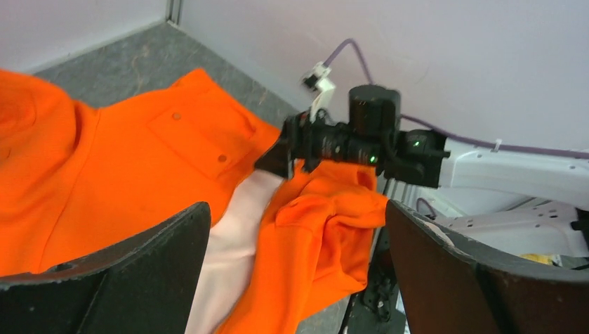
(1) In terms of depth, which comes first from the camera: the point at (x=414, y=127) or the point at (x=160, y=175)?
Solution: the point at (x=160, y=175)
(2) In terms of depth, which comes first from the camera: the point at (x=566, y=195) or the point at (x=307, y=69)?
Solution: the point at (x=566, y=195)
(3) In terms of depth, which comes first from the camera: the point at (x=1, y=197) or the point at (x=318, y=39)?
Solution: the point at (x=1, y=197)
